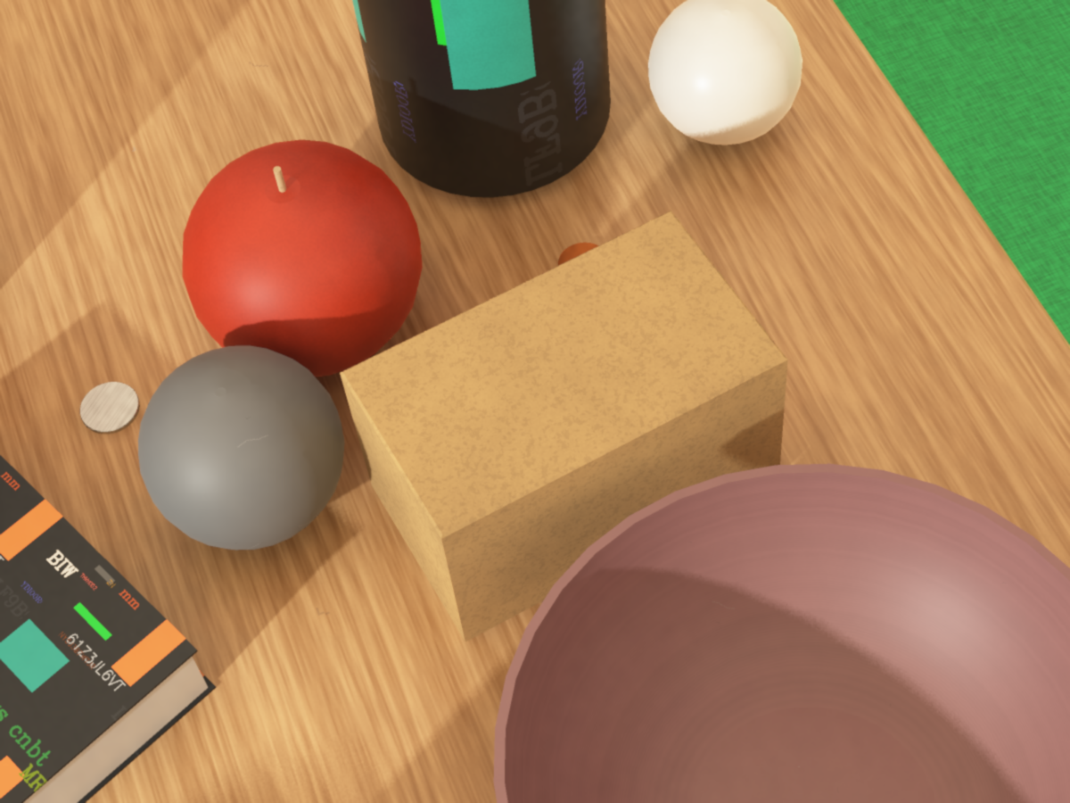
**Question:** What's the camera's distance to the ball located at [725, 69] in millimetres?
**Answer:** 673mm

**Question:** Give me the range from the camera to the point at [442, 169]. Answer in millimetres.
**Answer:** 695mm

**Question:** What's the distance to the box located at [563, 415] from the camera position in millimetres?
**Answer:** 572mm

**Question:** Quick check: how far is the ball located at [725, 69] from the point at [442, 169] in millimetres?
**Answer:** 109mm

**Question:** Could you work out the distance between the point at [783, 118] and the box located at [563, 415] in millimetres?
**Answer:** 206mm

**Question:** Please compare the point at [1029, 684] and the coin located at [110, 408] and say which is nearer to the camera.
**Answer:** The point at [1029, 684]

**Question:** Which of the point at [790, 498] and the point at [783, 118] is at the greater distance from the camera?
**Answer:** The point at [783, 118]

